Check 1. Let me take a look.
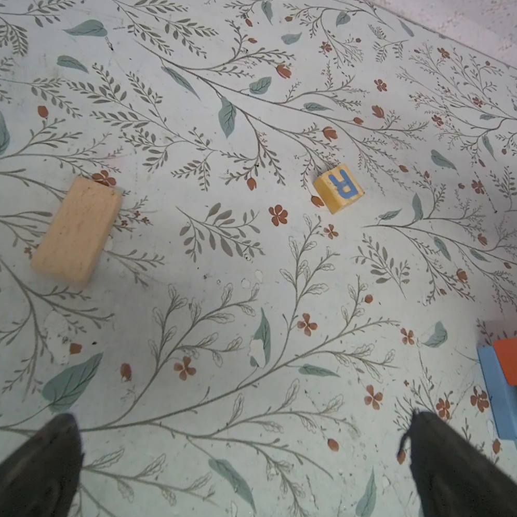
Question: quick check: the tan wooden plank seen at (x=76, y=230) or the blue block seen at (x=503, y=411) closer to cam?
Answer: tan wooden plank

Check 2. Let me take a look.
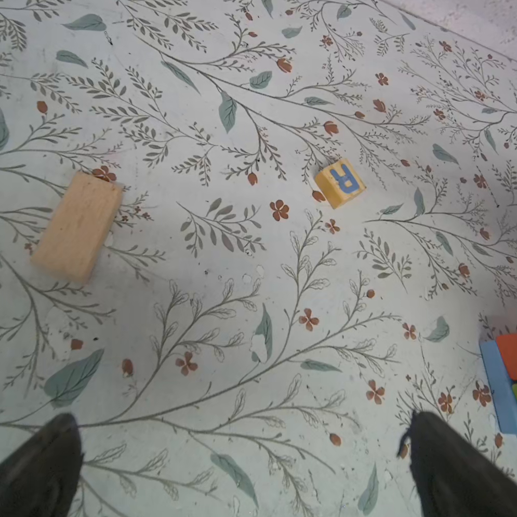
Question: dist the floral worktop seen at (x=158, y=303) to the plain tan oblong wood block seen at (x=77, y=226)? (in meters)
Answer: 0.06

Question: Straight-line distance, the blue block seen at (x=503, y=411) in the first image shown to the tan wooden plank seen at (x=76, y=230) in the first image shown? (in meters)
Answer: 0.31

